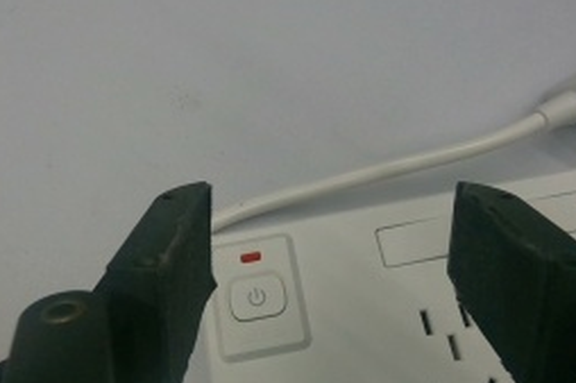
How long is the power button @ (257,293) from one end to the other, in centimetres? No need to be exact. About 2 centimetres.
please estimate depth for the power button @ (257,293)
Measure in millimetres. About 160 millimetres.
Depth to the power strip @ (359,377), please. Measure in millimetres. About 151 millimetres.
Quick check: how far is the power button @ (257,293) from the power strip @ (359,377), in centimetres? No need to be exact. About 4 centimetres.
